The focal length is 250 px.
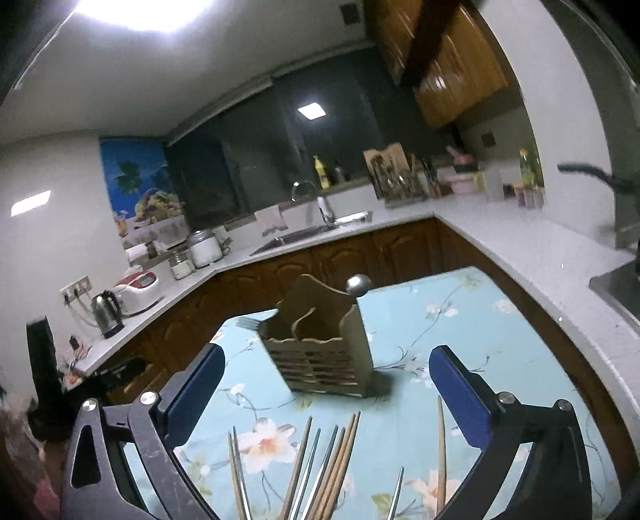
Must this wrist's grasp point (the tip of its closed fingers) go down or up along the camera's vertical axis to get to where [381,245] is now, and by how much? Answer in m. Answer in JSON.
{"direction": "up", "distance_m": 0.196}

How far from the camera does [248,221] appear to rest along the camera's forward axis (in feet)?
6.620

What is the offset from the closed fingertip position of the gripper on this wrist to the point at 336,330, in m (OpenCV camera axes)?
(0.016, 0.049, 0.243)

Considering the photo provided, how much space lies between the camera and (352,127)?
171.1 centimetres

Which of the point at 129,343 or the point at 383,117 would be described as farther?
the point at 383,117

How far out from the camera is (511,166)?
3.246 ft

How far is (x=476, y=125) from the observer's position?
1.210 metres

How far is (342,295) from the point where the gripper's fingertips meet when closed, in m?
0.223

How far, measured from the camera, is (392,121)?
1.620m

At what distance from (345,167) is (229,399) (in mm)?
1820

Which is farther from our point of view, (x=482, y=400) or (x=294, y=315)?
(x=294, y=315)

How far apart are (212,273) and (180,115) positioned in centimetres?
164.4

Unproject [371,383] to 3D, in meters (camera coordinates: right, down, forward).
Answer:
(0.073, 0.173, 0.361)

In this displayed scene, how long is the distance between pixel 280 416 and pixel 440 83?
5.086ft

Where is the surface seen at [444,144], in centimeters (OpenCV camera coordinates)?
(93.8, -102.0, 157.7)

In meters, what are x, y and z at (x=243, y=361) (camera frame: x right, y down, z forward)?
(-0.189, 0.201, 0.525)

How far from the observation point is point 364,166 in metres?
1.782

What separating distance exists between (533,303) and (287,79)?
229.8cm

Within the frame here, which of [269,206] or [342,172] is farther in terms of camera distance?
[269,206]

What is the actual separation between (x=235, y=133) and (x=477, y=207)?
2067mm

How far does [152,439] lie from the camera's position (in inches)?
1.80

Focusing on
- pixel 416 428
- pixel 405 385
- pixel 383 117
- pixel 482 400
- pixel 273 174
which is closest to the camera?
pixel 482 400

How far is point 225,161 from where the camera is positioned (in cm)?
202.6

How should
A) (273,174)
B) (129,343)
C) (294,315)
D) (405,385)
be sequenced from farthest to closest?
(273,174), (129,343), (294,315), (405,385)

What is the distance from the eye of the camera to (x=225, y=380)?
0.472 metres

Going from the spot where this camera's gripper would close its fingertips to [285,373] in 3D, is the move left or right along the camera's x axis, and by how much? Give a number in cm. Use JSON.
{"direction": "left", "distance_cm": 6.6}

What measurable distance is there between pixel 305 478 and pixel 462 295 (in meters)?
0.470
